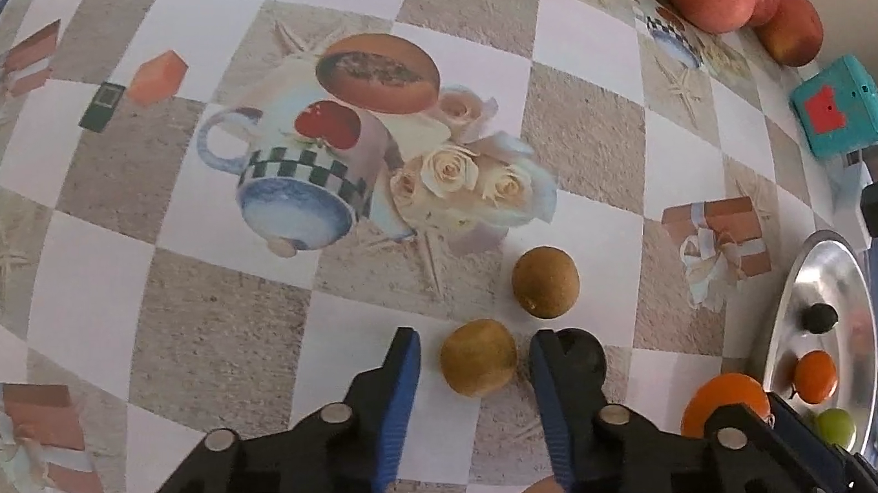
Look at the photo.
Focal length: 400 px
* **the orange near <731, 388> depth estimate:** 108 mm.
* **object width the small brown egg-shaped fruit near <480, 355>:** 26 mm.
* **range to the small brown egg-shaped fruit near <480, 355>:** 121 mm.
